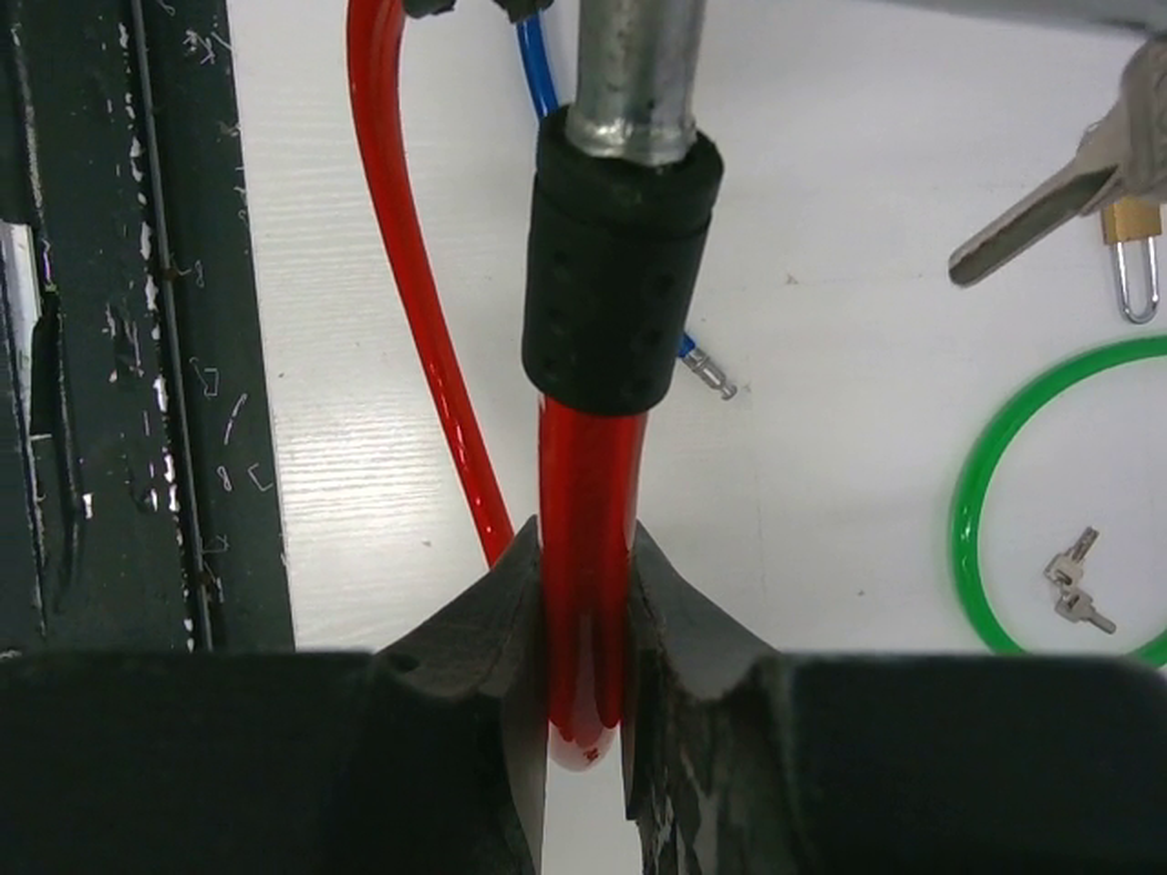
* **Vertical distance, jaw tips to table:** 211mm
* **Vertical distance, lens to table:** 357mm
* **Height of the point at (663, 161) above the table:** 298mm
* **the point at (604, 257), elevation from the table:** 295mm
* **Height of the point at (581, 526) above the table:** 267mm
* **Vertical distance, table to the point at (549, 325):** 287mm
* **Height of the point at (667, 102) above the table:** 301mm
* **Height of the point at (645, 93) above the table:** 302mm
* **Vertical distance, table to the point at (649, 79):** 302mm
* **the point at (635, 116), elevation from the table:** 300mm
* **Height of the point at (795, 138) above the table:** 0mm
